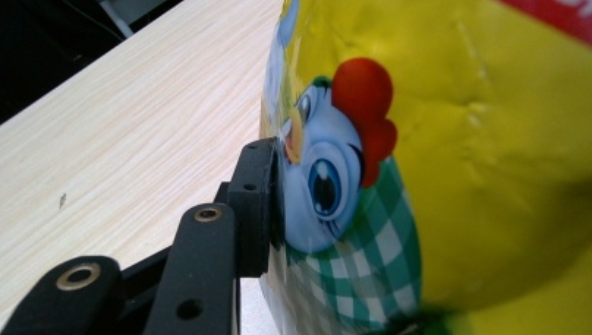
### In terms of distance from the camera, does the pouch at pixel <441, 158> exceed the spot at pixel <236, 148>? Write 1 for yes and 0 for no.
0

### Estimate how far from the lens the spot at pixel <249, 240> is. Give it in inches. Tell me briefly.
3.3 inches from the camera.

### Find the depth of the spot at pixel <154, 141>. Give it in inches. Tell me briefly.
It's roughly 11.1 inches from the lens.

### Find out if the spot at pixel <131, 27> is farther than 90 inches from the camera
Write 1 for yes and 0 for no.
0

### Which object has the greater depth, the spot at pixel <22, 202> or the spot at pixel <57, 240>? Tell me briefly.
The spot at pixel <22, 202> is further away.

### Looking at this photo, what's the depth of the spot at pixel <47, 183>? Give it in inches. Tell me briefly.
Approximately 11.5 inches.

